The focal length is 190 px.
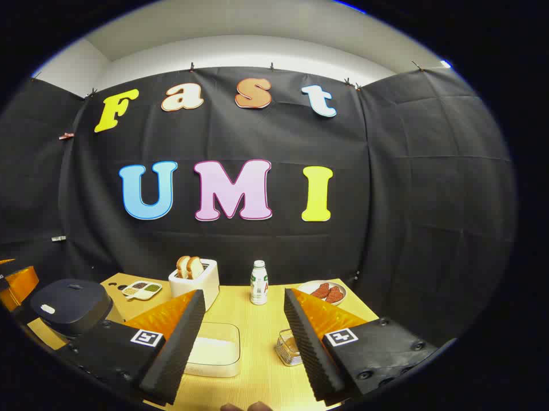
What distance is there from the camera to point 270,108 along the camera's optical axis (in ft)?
3.03

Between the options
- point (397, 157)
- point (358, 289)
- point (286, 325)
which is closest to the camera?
point (286, 325)

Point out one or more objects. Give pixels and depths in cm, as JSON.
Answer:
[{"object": "rice tray", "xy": [215, 349], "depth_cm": 32.2}, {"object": "toaster", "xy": [194, 277], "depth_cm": 53.2}]

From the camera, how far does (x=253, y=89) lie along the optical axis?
0.91 m

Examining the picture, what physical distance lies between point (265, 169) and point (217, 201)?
11.60 inches

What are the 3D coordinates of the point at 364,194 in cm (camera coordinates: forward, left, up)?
(106.3, -56.7, 7.7)

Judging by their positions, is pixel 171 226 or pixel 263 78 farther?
pixel 263 78

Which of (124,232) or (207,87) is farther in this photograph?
(207,87)

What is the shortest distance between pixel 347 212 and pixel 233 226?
651mm

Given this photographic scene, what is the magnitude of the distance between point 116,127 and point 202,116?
518mm

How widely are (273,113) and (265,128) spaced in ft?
0.42

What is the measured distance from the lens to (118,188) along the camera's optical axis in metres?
0.68

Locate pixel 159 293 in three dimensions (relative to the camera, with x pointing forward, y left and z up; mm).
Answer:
(589, 468, -425)

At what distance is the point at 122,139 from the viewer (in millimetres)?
678

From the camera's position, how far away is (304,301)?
119 mm

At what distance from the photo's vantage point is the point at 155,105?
73.2cm

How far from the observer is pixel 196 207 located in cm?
81.9

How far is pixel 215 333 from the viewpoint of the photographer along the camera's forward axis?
0.41 metres
